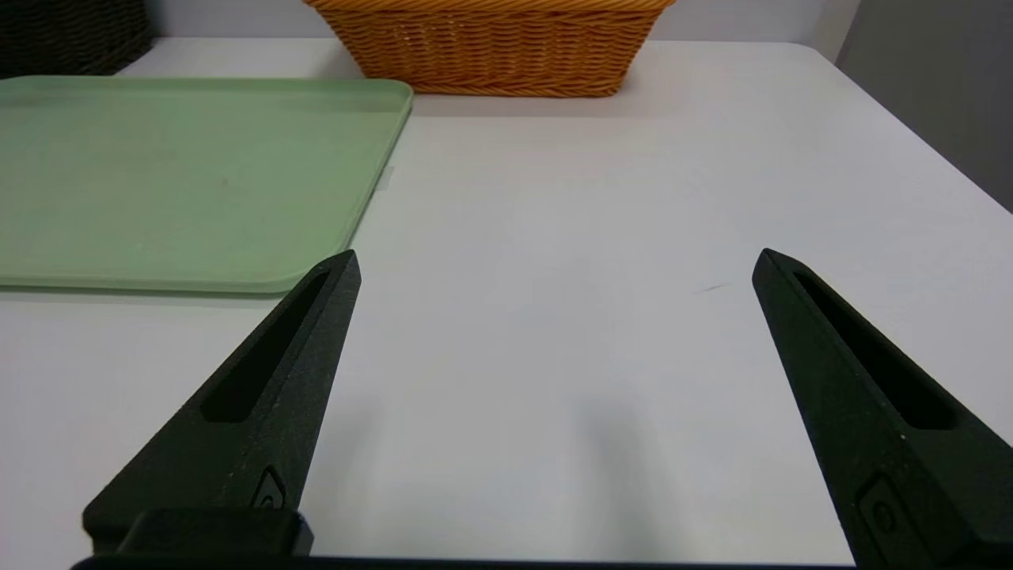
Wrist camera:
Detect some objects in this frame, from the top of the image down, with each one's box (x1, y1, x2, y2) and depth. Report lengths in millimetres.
brown wicker basket: [305, 0, 674, 97]; 410 mm
green tray: [0, 76, 412, 293]; 333 mm

